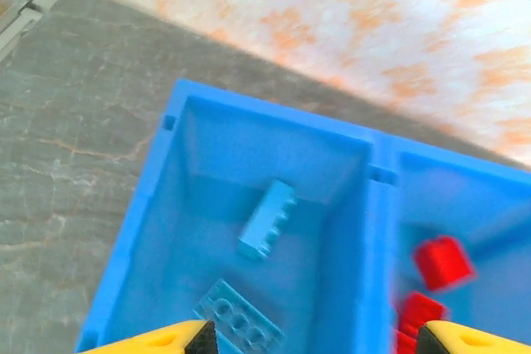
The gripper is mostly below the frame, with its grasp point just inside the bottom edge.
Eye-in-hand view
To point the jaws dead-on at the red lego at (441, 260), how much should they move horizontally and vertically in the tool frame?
Right by 111mm and down by 132mm.

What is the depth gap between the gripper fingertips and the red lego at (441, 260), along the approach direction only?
About 219mm.

